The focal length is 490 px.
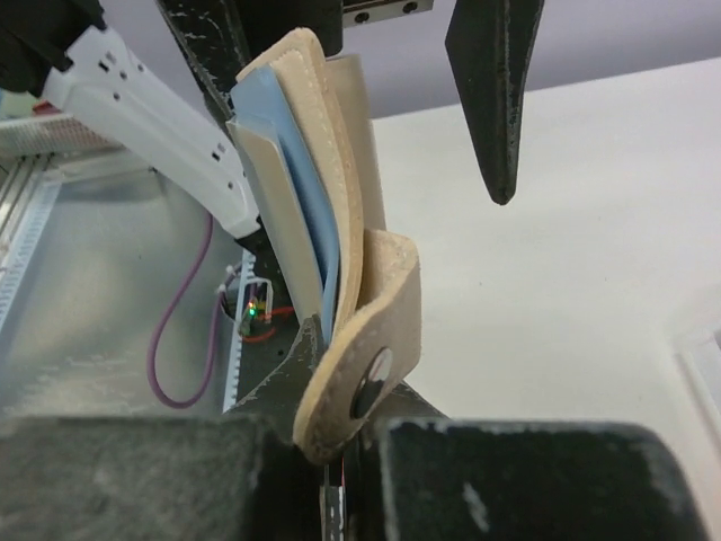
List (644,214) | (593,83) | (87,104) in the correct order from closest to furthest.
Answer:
(87,104) → (644,214) → (593,83)

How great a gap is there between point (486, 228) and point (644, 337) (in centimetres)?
19.7

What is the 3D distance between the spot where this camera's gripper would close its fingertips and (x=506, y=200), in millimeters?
82

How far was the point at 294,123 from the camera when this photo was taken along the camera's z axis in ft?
0.327

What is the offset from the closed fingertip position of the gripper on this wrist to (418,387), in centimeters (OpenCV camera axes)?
(6.5, 9.8, 33.5)

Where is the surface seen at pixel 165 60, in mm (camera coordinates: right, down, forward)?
(-275, -295, 670)

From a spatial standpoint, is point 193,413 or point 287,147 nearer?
point 287,147

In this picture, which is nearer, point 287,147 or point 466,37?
point 287,147

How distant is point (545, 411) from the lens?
17.69 inches

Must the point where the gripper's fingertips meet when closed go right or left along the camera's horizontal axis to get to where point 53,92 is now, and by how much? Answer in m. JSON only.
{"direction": "left", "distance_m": 0.221}

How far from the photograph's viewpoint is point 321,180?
0.101 meters

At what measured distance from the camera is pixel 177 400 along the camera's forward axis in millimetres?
522

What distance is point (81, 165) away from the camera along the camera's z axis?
2.597 ft

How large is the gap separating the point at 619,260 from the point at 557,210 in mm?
90

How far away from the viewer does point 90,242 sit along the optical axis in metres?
0.686

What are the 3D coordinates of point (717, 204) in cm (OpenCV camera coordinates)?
(38.3, -7.1, 53.4)

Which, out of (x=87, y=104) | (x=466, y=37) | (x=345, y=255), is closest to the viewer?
(x=345, y=255)

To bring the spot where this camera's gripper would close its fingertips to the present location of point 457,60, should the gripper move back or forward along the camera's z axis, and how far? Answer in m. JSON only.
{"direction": "forward", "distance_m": 0.038}

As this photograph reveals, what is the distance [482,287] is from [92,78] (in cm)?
40.8

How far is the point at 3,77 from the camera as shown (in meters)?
0.341

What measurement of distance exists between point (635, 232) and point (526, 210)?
115 millimetres

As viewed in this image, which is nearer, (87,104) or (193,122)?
(87,104)

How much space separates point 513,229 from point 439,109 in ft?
0.771

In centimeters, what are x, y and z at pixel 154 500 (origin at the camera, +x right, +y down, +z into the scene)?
(-1.3, 1.5, 3.0)

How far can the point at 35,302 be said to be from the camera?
64.1cm

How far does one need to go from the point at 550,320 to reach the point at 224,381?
0.347 m

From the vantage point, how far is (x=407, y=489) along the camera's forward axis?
3.1 cm
